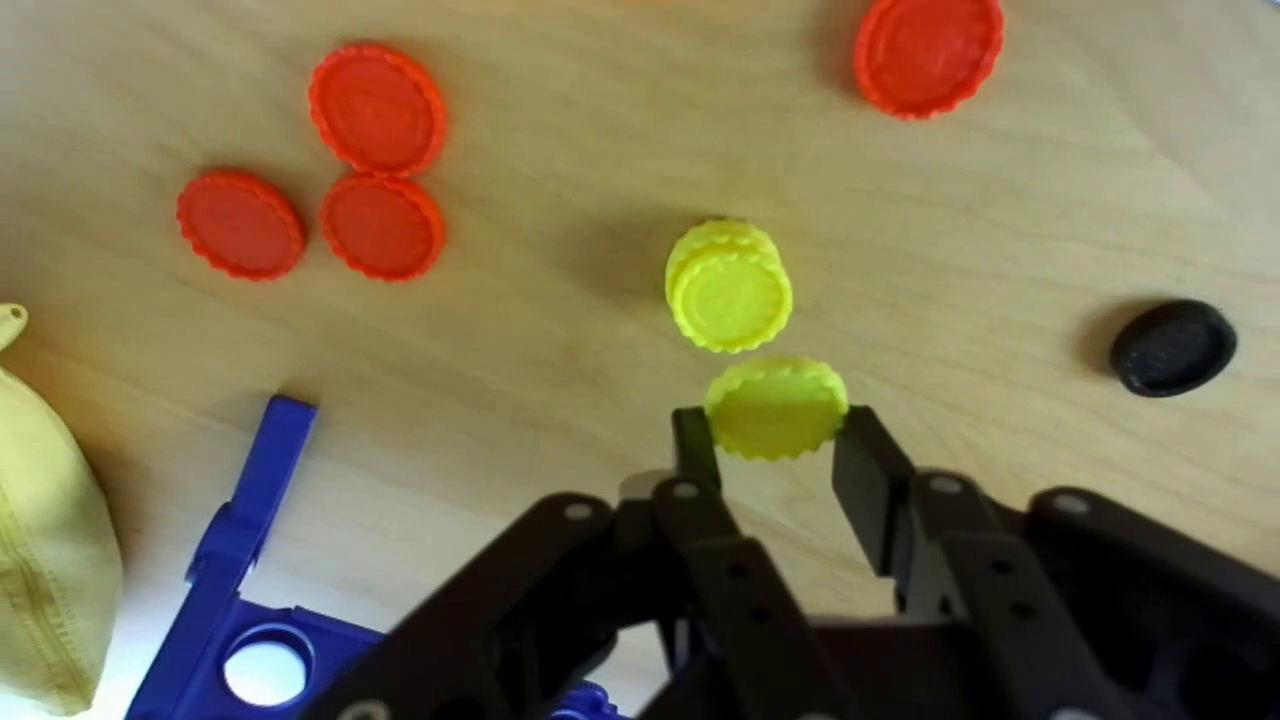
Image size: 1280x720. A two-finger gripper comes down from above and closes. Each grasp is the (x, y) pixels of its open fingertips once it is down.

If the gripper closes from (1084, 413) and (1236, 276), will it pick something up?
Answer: No

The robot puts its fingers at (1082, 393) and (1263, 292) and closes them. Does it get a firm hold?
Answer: Yes

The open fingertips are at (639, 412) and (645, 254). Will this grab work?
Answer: No

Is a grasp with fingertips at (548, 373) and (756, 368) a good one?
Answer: No

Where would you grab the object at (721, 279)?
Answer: [[630, 285], [824, 264]]

